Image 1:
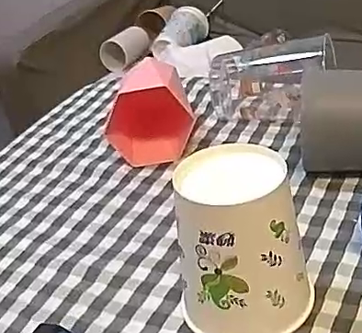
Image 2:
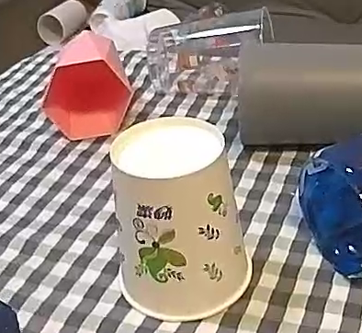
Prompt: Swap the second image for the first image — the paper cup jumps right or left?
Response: right

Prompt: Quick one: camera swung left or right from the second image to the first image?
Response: left

